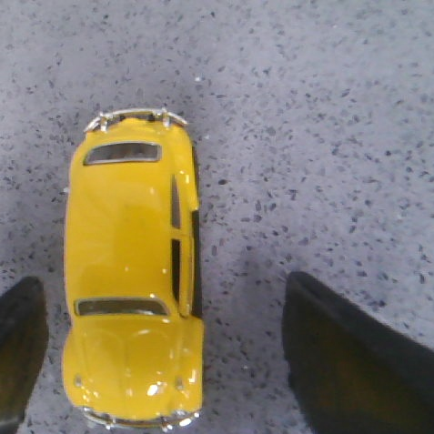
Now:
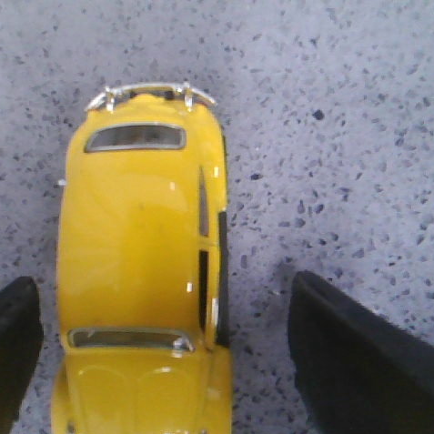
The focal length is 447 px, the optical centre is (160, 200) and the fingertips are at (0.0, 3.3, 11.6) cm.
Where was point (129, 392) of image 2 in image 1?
[121, 349]
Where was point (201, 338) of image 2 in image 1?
[176, 307]
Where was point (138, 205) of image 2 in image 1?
[125, 206]
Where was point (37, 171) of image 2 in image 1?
[46, 181]
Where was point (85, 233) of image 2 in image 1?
[85, 229]
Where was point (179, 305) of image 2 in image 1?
[157, 281]
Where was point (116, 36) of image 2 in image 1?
[108, 70]
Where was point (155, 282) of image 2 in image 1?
[138, 264]
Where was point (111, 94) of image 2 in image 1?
[104, 118]
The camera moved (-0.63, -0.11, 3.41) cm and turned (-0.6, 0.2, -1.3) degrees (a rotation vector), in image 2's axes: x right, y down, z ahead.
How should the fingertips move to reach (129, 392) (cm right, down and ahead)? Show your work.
Match in image 1: (121, 349)
Lens distortion: small
Corrected for the turn = (121, 349) rotated by (0.6, -0.2, 1.3) degrees = (116, 343)
Shift in y = 343 − 392 = -49 px
Pixels from centre = 343 − 200 = 143 px
Depth = (focal length × move down − pixels from centre × move ahead) / shift = (447 × (-0.11) − 143 × 3.41) / (-49) = (-49.17 − 487.63) / (-49) = -536.8 / (-49) = 11.0 cm
Right of the camera = (x − centre x) × depth / focal length = (129 − 160) × 11.0 / 447 = -0.8 cm
Down from the camera = (y − centre y) × depth / focal length = (392 − 200) × 11.0 / 447 = 4.7 cm
From the fingertips = (right, down, depth) − fingertips = (-0.8, 4.7, 11.0) − (0.0, 3.3, 11.6) = (-0.8, 1.4, -0.6) cm
Would closing now pinch that exact spot? maybe
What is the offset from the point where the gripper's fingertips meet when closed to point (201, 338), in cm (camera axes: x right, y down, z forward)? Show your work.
Match in image 1: (176, 307)
Lens distortion: small
Corrected for the turn = (176, 307) rotated by (0.6, -0.2, 1.3) degrees = (172, 302)
Shift in y = 302 − 338 = -36 px
Pixels from centre = 302 − 200 = 102 px
Depth = (focal length × move down − pixels from centre × move ahead) / shift = (447 × (-0.11) − 102 × 3.41) / (-36) = (-49.17 − 347.82) / (-36) = -396.99 / (-36) = 11.0 cm
Right of the camera = (x − centre x) × depth / focal length = (201 − 160) × 11.0 / 447 = 1.0 cm
Down from the camera = (y − centre y) × depth / focal length = (338 − 200) × 11.0 / 447 = 3.4 cm
From the fingertips = (right, down, depth) − fingertips = (1.0, 3.4, 11.0) − (0.0, 3.3, 11.6) = (1.0, 0.1, -0.6) cm
Would closing now pinch that exact spot? yes
